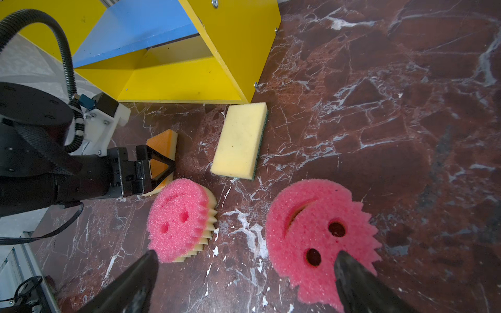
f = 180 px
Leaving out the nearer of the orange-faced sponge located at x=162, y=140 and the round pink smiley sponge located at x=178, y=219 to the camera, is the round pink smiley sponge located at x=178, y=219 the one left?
No

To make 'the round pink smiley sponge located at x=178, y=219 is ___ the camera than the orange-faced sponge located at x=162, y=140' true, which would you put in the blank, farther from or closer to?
Closer to

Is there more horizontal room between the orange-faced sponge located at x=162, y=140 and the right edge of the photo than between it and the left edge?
Yes

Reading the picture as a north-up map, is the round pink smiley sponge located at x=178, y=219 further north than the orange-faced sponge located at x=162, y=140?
No

